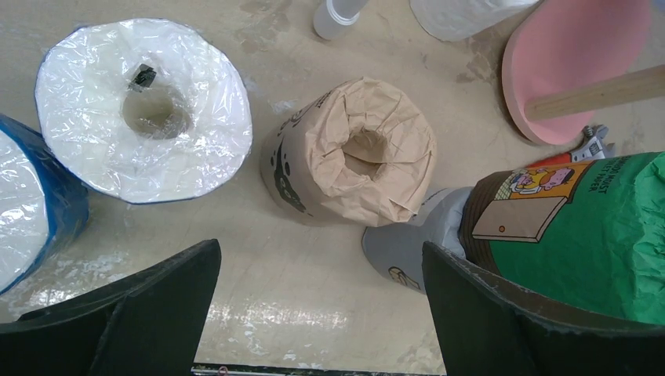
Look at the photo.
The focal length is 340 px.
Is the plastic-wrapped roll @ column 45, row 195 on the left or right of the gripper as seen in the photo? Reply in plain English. With the gripper as reference, the plastic-wrapped roll @ column 45, row 195 sits to the left.
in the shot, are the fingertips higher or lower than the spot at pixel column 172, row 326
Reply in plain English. The fingertips are higher in the shot.
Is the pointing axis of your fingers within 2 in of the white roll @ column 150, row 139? No.
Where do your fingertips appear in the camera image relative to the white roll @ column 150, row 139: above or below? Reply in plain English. The fingertips appear below the white roll @ column 150, row 139 in the camera image.
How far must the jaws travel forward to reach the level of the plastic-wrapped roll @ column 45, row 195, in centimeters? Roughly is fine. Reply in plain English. The forward distance from the fingertips along the gripper's axis to the plastic-wrapped roll @ column 45, row 195 is 3 cm.
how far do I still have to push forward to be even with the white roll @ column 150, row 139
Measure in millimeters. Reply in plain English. The gripper's remaining advance to be level with the white roll @ column 150, row 139 is 69 mm.
